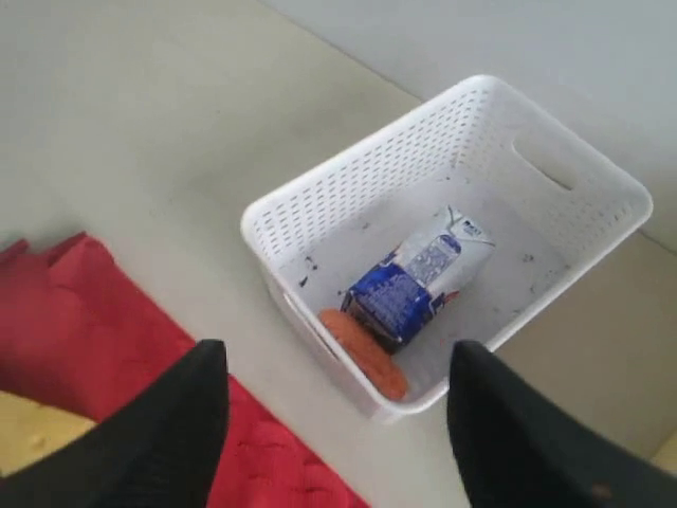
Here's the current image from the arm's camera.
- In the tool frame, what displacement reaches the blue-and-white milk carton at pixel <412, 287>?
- right: 4.6 cm, down: 6.9 cm, forward: 18.5 cm
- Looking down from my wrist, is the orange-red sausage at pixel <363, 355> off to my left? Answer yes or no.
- no
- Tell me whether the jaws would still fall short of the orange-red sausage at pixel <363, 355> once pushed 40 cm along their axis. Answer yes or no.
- no
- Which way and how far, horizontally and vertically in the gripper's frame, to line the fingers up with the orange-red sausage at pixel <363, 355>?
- right: 1.7 cm, down: 10.8 cm
